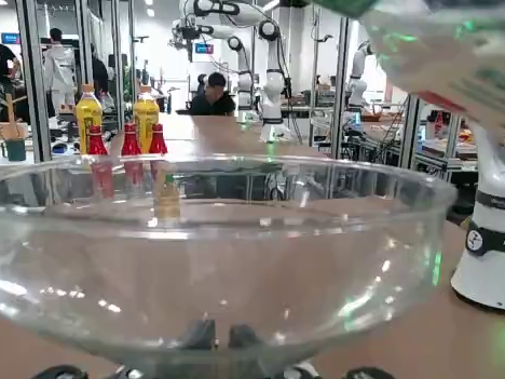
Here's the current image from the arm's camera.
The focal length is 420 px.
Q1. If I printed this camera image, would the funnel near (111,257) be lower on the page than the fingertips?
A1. No.

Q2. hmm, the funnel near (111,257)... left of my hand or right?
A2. For the funnel near (111,257), it's left.

